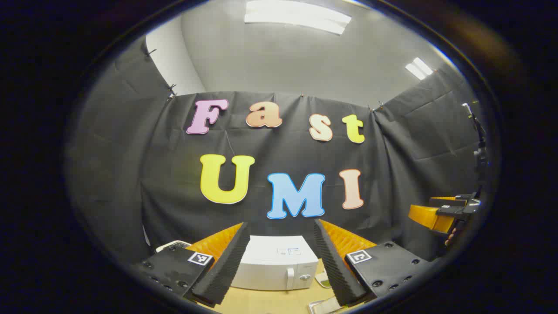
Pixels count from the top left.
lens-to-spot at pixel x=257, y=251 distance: 465 millimetres
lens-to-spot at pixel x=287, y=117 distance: 1000 millimetres
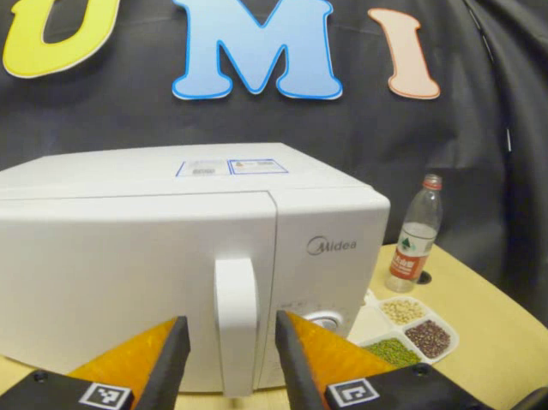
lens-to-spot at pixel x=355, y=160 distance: 592 millimetres
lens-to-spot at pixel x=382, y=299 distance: 420 millimetres
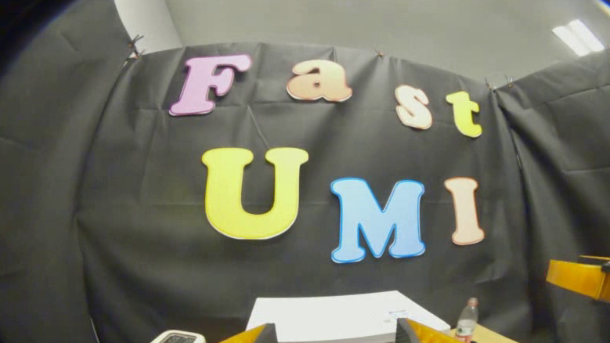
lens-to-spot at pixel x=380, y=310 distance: 493 millimetres
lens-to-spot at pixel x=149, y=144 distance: 776 millimetres
